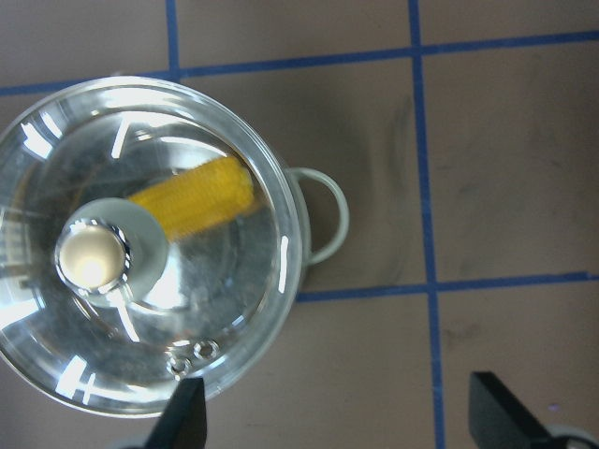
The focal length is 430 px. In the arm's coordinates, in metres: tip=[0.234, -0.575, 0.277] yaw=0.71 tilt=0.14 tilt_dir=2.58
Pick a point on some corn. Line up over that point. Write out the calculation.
Corn: at (197, 196)
Where the gripper would land: (326, 294)
Gap right in the image ≈ -0.101 m
Gap up in the image ≈ 0.090 m
Image right, in the arm's axes = (cos(yaw), sin(yaw)) = (cos(0.71), sin(0.71)) = (0.758, 0.652)
Image up, in the arm's axes = (-sin(yaw), cos(yaw)) = (-0.652, 0.758)
Move = gap right × image right + gap up × image up = -0.101 × (0.758, 0.652) + 0.090 × (-0.652, 0.758) = (-0.135, 0.002) m
Target = tip + move = (0.234, -0.575) + (-0.135, 0.002) = (0.099, -0.573) m
Length of the move = √((-0.135)² + 0.002²) = 0.135 m
Lined up before the move (within 0.02 m)? 0.135 ≥ 0.02, so no
